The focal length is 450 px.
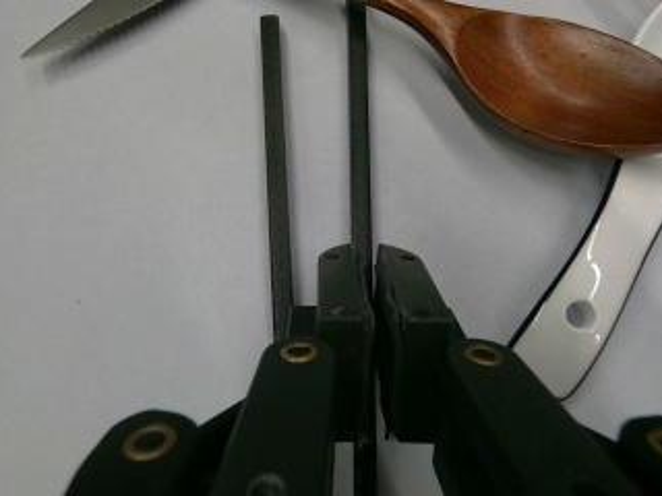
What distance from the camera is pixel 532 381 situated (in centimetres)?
6.2

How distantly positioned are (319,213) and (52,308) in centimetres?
7.1

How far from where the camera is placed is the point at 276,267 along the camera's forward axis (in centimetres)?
11.5

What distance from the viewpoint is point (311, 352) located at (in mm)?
68

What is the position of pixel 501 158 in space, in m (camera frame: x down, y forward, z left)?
(-0.026, 0.131, -0.049)

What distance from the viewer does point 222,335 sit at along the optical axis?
108mm

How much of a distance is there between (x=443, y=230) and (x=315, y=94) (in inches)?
2.25

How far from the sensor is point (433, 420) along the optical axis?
0.239 ft

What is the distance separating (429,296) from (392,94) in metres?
0.083

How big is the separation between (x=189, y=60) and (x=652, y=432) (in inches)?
5.70

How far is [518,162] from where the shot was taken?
131 mm

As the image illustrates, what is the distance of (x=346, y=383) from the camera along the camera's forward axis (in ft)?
0.240

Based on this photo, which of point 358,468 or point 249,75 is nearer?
point 358,468

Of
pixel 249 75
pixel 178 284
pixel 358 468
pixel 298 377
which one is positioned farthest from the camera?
pixel 249 75

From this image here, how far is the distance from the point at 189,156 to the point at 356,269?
0.218ft

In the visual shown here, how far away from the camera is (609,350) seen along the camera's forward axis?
0.111m

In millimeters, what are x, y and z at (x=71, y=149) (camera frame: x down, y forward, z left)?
(-28, 127, 74)

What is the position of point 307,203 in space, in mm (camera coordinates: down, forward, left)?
(-12, 123, 7)

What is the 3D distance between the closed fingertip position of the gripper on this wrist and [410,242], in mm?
18

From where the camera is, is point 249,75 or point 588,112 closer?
point 588,112

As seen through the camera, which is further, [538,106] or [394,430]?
[538,106]

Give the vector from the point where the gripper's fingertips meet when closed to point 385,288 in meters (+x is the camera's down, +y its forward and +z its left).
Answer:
(0.001, -0.028, -0.004)

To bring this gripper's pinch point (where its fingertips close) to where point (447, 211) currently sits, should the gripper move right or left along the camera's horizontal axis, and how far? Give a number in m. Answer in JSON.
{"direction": "right", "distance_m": 0.026}

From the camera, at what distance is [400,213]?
0.123m

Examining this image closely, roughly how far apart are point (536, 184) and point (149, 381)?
0.375 ft

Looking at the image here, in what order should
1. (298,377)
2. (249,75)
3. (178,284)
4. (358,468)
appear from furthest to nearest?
(249,75) > (178,284) > (358,468) > (298,377)

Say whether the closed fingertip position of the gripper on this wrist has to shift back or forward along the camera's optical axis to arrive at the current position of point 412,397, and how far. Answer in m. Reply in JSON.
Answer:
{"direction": "back", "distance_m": 0.040}
